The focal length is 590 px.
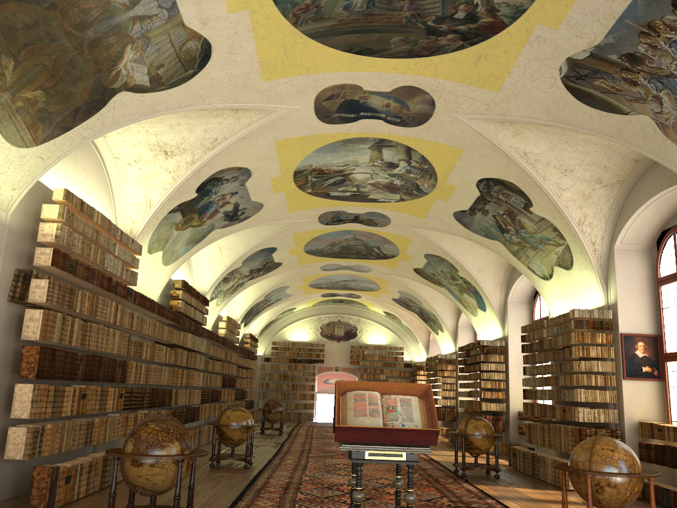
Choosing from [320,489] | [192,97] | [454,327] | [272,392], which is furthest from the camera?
[272,392]

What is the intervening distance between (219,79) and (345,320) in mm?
29415

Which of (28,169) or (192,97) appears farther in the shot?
(192,97)

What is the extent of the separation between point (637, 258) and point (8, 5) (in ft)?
41.5

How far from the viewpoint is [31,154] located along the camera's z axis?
27.9 ft

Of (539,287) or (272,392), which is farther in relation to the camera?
(272,392)

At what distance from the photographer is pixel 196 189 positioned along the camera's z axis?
1364cm

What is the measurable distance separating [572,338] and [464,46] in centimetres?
704

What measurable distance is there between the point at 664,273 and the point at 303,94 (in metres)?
8.63

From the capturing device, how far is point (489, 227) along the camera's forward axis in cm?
1643

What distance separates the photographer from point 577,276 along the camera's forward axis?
1431 centimetres

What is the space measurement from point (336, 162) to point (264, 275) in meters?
11.2

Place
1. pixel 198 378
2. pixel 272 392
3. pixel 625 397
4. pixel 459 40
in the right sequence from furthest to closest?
pixel 272 392 → pixel 198 378 → pixel 625 397 → pixel 459 40

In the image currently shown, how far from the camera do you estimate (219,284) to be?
21628 millimetres

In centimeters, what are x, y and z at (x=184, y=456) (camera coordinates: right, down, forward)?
(-188, 233, 718)

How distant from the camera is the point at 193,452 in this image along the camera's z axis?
7.63 metres

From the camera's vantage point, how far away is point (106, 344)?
1118 centimetres

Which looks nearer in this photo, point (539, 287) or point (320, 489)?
point (320, 489)

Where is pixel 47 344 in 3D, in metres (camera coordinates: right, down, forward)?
(-5.06, 1.37, 10.20)

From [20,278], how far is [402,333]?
102ft

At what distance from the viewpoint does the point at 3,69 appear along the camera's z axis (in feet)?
23.3

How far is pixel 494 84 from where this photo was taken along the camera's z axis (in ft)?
34.0

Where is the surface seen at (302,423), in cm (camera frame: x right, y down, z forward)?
(-203, 890, 3304)
